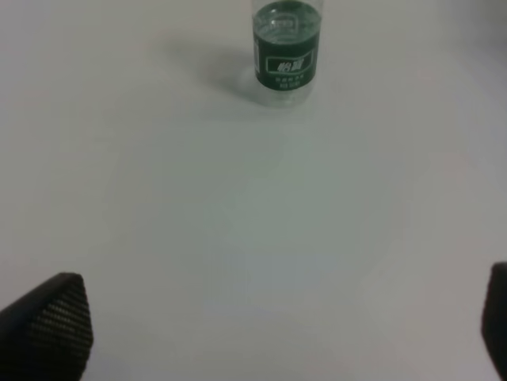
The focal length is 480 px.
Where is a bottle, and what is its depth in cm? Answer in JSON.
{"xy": [287, 49], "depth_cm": 40.9}
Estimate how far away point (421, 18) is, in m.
0.56
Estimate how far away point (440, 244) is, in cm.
37.7
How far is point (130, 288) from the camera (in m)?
0.12
